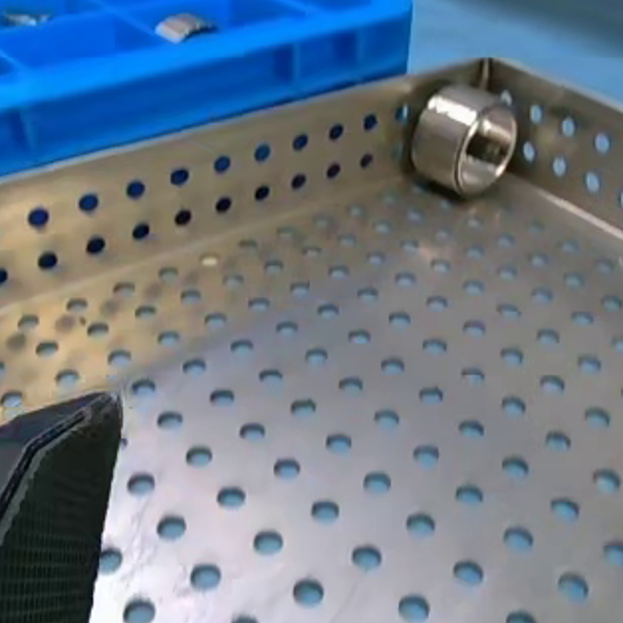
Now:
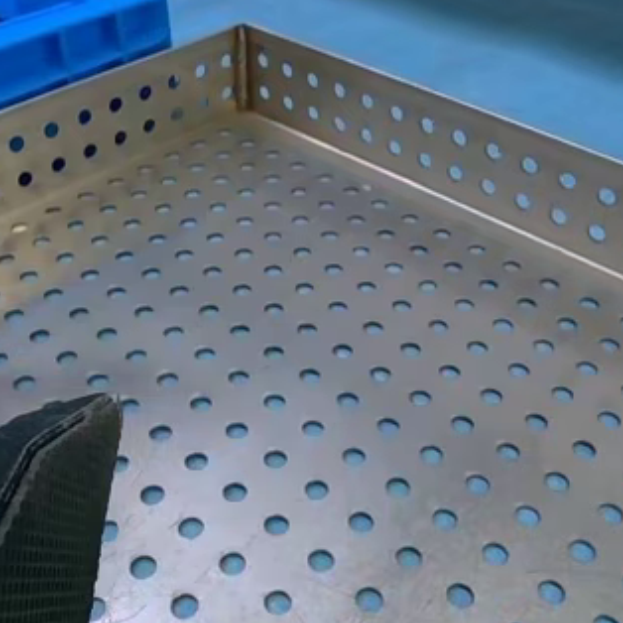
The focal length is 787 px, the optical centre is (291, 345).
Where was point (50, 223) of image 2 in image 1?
[241, 258]
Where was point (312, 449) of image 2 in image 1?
[568, 614]
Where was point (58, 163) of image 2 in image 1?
[262, 191]
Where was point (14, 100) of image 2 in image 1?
[230, 114]
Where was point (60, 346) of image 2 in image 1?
[245, 412]
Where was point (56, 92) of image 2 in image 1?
[275, 110]
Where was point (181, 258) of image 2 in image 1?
[395, 322]
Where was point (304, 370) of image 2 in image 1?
[553, 494]
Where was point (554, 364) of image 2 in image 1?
out of view
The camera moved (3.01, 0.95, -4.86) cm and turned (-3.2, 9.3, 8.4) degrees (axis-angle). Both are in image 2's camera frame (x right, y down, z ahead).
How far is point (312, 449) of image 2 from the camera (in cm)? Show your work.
Same point in image 1: (568, 614)
Lens distortion: small
With the camera's turn undone = (568, 614) rotated by (3.2, -9.3, -8.4) degrees = (459, 524)
Parallax in x = 459 - 312 = 147 px
Pixels from centre = 459 - 291 = 168 px
Depth = (focal length * move right - pixels from centre * move ahead) / parallax = (787 * 3.01 - 168 * (-4.86)) / 147 = (2368.87 - (-816.48)) / 147 = 3185.35 / 147 = 21.7 cm
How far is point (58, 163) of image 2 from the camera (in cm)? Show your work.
Same point in image 1: (262, 191)
Lens distortion: small
With the camera's turn undone = (262, 191) rotated by (3.2, -9.3, -8.4) degrees = (105, 157)
Parallax in x = 105 - 58 = 47 px
Pixels from centre = 105 - 291 = -186 px
Depth = (focal length * move right - pixels from centre * move ahead) / parallax = (787 * 3.01 - (-186) * (-4.86)) / 47 = (2368.87 - 903.96) / 47 = 1464.91 / 47 = 31.2 cm
